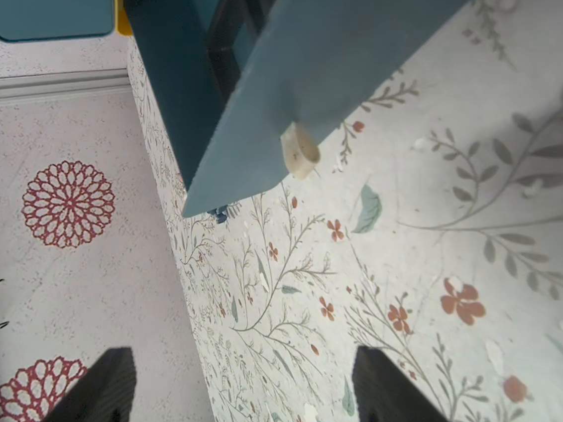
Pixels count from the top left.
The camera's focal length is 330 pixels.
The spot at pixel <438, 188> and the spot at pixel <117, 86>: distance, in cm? 77.2cm
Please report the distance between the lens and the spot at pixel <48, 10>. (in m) 0.186m
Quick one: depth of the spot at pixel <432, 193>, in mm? 140mm
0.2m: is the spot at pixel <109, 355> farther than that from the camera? no
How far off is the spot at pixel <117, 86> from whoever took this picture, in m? 0.715m
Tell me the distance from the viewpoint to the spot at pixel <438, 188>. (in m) 0.137m
